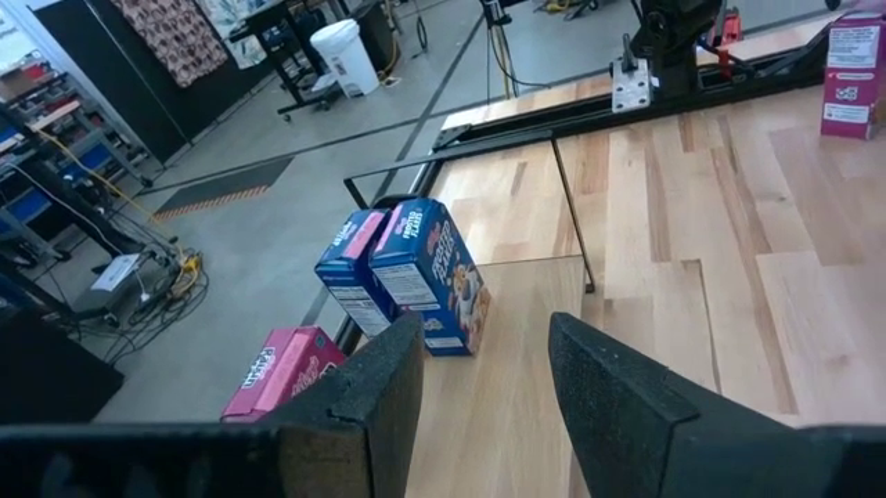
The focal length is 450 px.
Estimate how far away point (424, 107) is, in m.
3.503
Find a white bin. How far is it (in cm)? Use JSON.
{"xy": [341, 56], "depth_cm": 399.6}
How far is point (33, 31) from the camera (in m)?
4.056
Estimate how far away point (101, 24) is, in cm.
445.5
